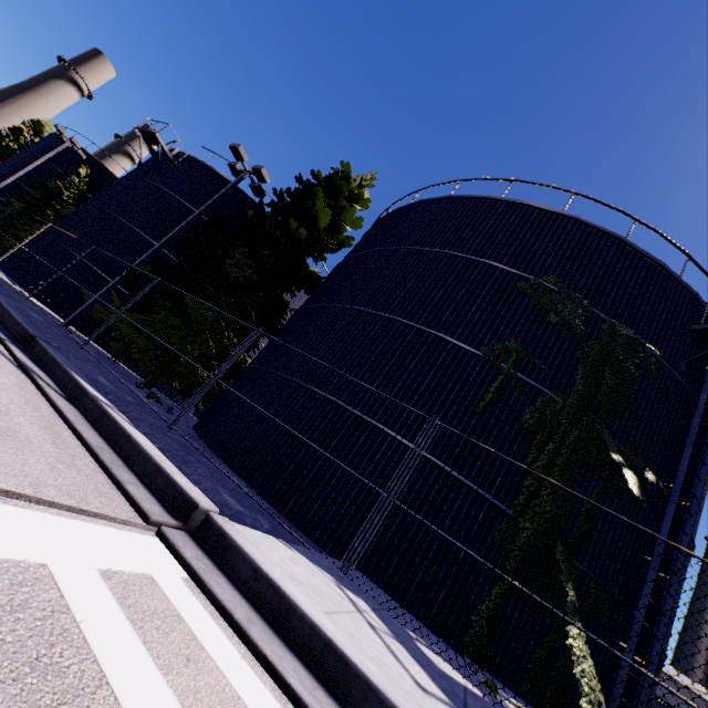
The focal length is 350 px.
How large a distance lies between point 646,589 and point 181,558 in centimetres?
1017

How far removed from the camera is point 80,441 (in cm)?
350

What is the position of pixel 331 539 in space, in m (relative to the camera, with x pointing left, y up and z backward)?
(0.49, -4.00, -7.64)

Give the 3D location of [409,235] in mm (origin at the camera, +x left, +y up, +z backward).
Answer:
(-2073, 4412, -13133)

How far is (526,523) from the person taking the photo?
7.76m

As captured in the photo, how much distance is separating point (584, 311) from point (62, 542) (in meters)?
11.6

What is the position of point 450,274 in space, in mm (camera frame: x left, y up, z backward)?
(-3014, 2463, -11023)

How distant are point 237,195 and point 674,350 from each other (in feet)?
74.0

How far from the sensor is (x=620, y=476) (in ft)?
28.0

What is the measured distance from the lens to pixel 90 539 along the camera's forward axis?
2098 millimetres

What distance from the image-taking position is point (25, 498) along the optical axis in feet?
6.78

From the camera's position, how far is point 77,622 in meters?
1.48

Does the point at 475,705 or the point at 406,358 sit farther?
the point at 406,358

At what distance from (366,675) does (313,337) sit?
9.79 meters

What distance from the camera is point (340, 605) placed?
11.6 feet

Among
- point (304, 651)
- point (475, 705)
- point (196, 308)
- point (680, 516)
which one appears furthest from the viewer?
point (196, 308)

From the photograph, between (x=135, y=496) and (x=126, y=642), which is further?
(x=135, y=496)

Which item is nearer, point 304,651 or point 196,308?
point 304,651

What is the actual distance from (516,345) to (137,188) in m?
23.5

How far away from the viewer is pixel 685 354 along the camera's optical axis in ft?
34.1

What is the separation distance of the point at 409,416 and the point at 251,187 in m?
13.9

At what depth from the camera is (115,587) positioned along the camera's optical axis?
1854mm

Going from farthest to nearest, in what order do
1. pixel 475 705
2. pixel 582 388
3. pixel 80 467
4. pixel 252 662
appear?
pixel 582 388 > pixel 475 705 > pixel 80 467 > pixel 252 662
